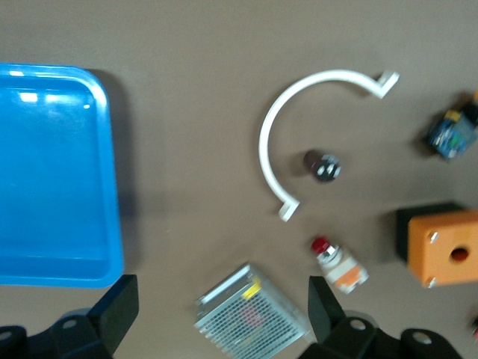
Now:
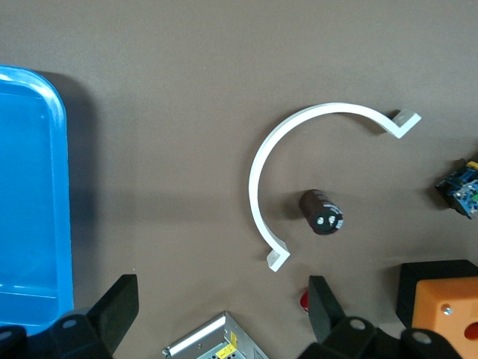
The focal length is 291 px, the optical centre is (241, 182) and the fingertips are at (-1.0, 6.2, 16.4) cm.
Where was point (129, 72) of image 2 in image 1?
[153, 62]
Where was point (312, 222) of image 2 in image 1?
[314, 176]
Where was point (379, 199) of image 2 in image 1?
[372, 152]
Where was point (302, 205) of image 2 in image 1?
[306, 163]
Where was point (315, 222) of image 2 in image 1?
[316, 175]
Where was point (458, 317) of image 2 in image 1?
[443, 244]
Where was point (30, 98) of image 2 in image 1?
[77, 91]
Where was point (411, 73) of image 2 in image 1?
[389, 41]
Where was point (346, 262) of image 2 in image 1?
[348, 210]
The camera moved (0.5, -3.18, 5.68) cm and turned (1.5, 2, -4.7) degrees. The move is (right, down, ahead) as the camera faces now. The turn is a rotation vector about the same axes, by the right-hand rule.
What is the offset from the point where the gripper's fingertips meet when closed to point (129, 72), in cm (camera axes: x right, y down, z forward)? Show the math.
In image 1: (153, 62)
Lens distortion: small
Without the rotation = (153, 62) rotated by (-1.5, -2, 4.7) degrees = (153, 62)
Parallax in x = 153 − 129 = 24 px
Pixels from centre = 153 − 241 = -88 px
Depth = (focal length × move right − pixels from centre × move ahead) / parallax = (291 × 0.5 − (-88) × 5.68) / 24 = (145.5 − (-499.84)) / 24 = 645.34 / 24 = 26.9 cm
Right of the camera ≈ -10.5 cm
Down from the camera ≈ -10.3 cm
Offset = (right, down, depth) − fingertips = (-10.5, -10.3, 26.9) − (-1.0, 6.2, 16.4) = (-9.5, -16.5, 10.5) cm
Between the fingers? no
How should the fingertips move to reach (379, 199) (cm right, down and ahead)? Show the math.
In image 1: (372, 152)
Lens distortion: small
Without the rotation = (372, 152) rotated by (-1.5, -2, 4.7) degrees = (361, 170)
Parallax in y = 170 − 199 = -29 px
Pixels from centre = 170 − 182 = -12 px
Depth = (focal length × move down − pixels from centre × move ahead) / parallax = (291 × (-3.18) − (-12) × 5.68) / (-29) = (-925.38 − (-68.16)) / (-29) = -857.22 / (-29) = 29.6 cm
Right of the camera ≈ 14.2 cm
Down from the camera ≈ 1.7 cm
Offset = (right, down, depth) − fingertips = (14.2, 1.7, 29.6) − (-1.0, 6.2, 16.4) = (15.2, -4.5, 13.2) cm
Between the fingers? no
